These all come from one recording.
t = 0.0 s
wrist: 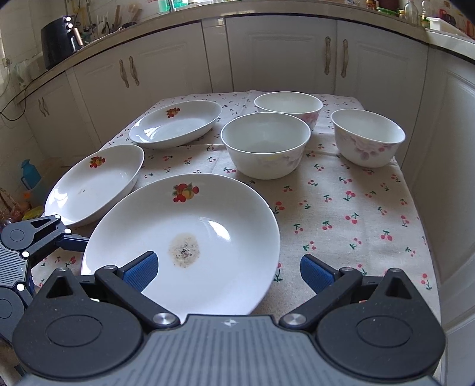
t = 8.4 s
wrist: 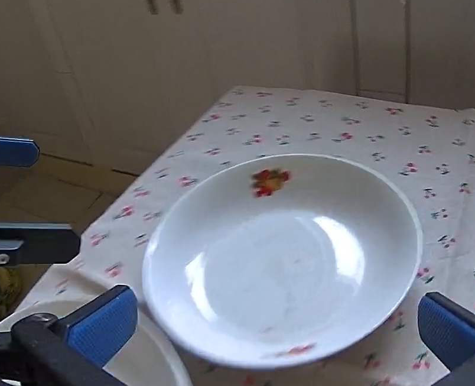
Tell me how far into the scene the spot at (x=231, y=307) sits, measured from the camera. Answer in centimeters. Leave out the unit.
28.5

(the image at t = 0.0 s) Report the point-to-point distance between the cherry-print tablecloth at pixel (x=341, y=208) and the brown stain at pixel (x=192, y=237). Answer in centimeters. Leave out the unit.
15.9

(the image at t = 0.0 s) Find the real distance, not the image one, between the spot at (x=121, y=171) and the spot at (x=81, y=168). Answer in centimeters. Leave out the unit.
8.6

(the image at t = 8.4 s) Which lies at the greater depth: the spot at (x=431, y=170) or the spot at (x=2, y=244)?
spot at (x=431, y=170)

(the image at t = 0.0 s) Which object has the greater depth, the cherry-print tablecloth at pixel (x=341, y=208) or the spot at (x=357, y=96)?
spot at (x=357, y=96)

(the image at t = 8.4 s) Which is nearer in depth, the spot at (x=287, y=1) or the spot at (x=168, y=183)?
spot at (x=168, y=183)

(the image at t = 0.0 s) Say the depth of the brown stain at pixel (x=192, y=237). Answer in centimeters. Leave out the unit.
21.0

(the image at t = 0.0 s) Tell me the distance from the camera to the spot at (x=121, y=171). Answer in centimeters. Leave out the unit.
32.9

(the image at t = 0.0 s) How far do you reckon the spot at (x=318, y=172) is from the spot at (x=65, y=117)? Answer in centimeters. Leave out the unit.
144.2

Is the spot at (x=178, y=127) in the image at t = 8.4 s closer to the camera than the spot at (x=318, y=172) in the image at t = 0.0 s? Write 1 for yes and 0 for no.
0

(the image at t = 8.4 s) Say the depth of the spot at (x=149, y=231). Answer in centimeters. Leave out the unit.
36.2

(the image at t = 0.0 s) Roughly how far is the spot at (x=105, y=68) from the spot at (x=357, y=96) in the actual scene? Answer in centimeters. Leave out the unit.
107.8

